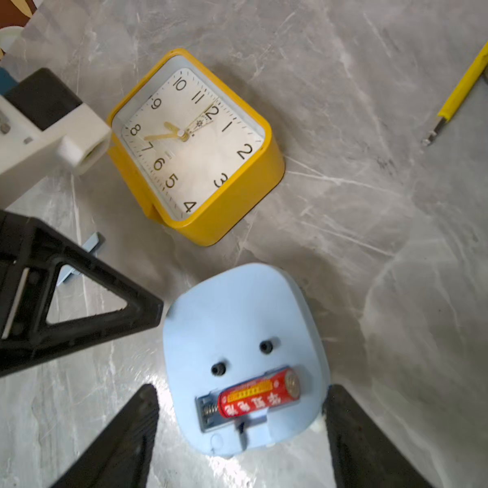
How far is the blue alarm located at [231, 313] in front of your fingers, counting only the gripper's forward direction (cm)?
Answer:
around 6.4 centimetres
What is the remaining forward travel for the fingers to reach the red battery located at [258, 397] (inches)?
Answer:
around 1.0 inches
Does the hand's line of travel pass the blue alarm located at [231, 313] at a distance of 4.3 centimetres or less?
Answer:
yes
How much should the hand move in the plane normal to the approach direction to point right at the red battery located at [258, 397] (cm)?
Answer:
right: 0.9 centimetres / down: 3.5 centimetres
